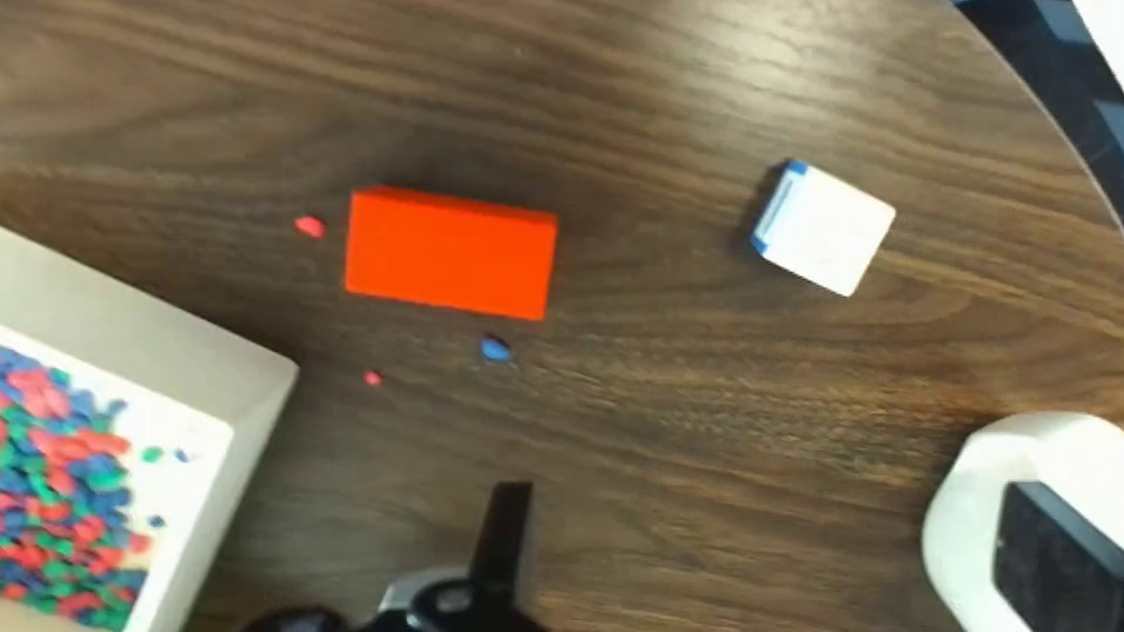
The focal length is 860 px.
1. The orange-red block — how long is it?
0.062m
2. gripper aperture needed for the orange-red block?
0.033m
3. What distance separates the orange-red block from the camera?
0.264m
